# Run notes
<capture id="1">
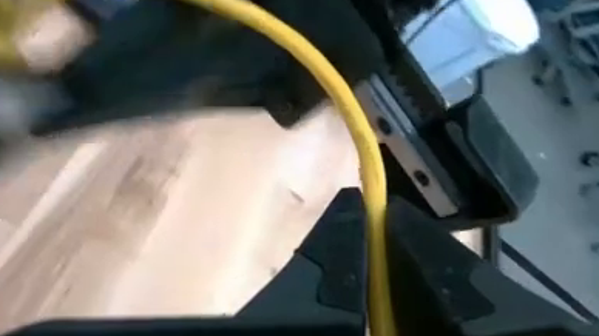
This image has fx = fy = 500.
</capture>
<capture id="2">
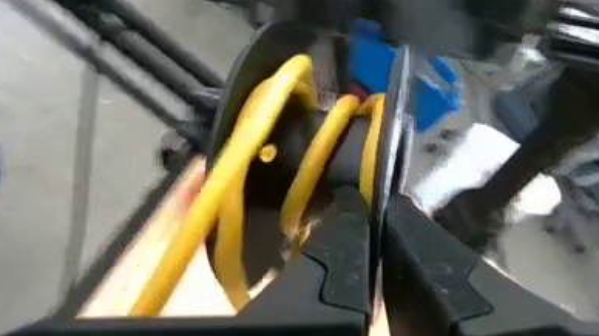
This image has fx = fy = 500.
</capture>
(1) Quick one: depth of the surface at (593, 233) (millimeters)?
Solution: 3879
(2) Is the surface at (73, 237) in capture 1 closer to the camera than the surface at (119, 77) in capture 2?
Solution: yes
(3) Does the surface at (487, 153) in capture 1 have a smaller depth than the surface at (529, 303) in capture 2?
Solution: no
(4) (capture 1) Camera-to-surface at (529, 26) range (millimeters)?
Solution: 1732
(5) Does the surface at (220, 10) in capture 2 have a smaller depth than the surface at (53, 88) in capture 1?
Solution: no
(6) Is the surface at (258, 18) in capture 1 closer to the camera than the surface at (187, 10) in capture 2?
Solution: yes
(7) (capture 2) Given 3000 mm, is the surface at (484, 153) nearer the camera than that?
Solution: yes
